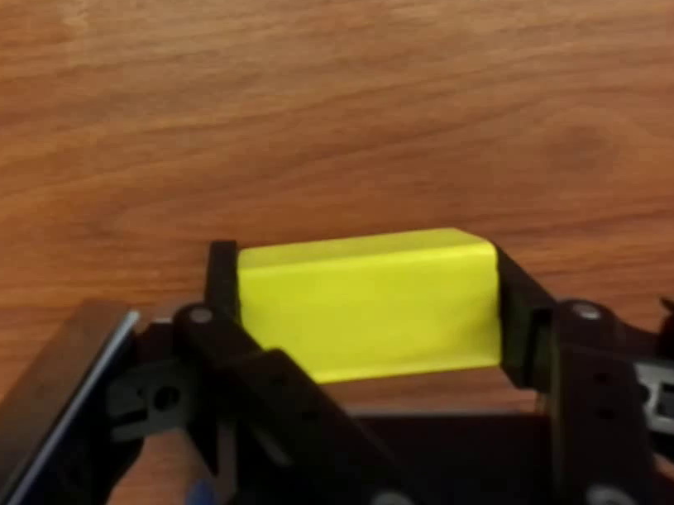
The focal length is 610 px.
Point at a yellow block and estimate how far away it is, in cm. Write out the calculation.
Pixel: (389, 314)
Endpoints: (364, 236), (378, 378)
Span in the image = √((378 − 364)² + (378 − 236)²) = 143 px
True span ≈ 3.6 cm
Depth = focal length × true span ÷ span in the image = 610 × 3.6 ÷ 143 = 15.4 cm
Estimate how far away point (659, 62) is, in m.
0.174
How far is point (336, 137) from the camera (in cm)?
18.1
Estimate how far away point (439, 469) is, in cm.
8.4
